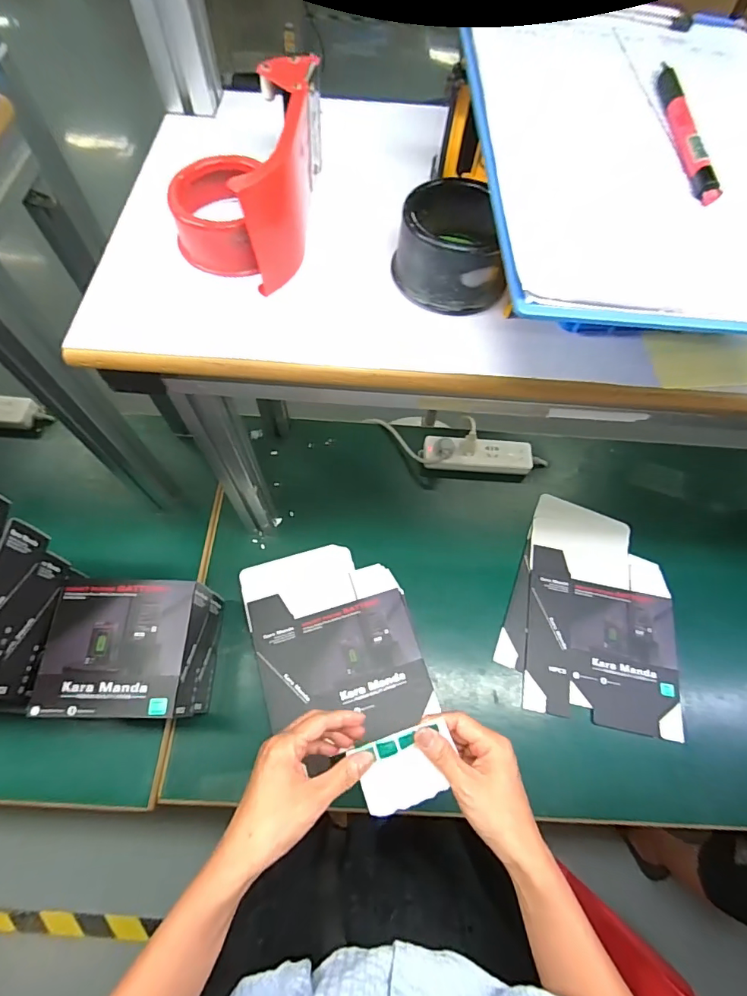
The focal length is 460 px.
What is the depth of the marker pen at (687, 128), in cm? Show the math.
Opposite edges: (659, 71), (712, 204)
True span parallel to the image plane ≈ 8.0 cm
Span in the image = sqrt((712 - 659)^2 + (204 - 71)^2) = 143 px
Depth = focal length * true span / span in the image = 460 * 8.0 / 143 = 25.7 cm
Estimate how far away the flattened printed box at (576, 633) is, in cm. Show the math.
Opposite edges: (594, 511), (595, 725)
True span parallel to the image plane ≈ 33.9 cm
Span in the image = sqrt((595 - 594)^2 + (725 - 511)^2) = 214 px
Depth = focal length * true span / span in the image = 460 * 33.9 / 214 = 72.9 cm
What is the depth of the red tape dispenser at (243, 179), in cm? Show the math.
Opposite edges: (309, 54), (264, 296)
True span parallel to the image plane ≈ 15.7 cm
Span in the image = sqrt((309 - 264)^2 + (296 - 54)^2) = 246 px
Depth = focal length * true span / span in the image = 460 * 15.7 / 246 = 29.4 cm
